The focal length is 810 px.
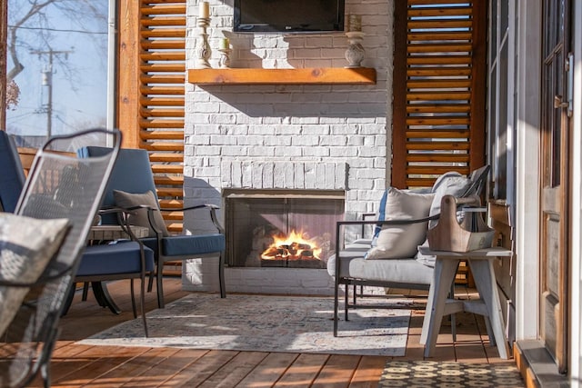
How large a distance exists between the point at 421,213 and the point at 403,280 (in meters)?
0.43

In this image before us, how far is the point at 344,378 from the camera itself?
3352 millimetres

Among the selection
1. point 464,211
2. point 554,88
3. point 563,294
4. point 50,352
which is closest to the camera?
point 50,352

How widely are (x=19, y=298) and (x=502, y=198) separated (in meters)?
3.43

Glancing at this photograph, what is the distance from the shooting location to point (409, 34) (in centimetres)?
642

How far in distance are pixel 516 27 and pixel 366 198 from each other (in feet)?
7.26

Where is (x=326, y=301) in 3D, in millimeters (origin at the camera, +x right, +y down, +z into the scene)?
(243, 744, 5652)

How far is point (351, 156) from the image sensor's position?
596 cm

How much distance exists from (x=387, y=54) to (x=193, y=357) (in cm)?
304

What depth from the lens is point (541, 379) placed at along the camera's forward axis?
9.17ft

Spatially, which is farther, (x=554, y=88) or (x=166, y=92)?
(x=166, y=92)

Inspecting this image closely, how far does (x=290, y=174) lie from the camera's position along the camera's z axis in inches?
236

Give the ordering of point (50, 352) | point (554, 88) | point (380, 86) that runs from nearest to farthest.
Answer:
1. point (50, 352)
2. point (554, 88)
3. point (380, 86)

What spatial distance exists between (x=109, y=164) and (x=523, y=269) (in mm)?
2167

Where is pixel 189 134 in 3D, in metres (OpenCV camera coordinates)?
(-0.77, -0.45, 6.20)

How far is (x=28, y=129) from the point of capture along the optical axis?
228 inches

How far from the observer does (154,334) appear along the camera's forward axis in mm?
4297

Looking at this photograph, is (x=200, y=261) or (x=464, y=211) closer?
(x=464, y=211)

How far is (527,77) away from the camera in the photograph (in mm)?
3617

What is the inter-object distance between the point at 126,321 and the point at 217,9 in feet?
8.58

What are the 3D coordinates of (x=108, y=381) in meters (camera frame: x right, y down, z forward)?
(-0.73, 0.75, 3.24)

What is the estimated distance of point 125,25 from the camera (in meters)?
6.80

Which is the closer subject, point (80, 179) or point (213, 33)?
point (80, 179)
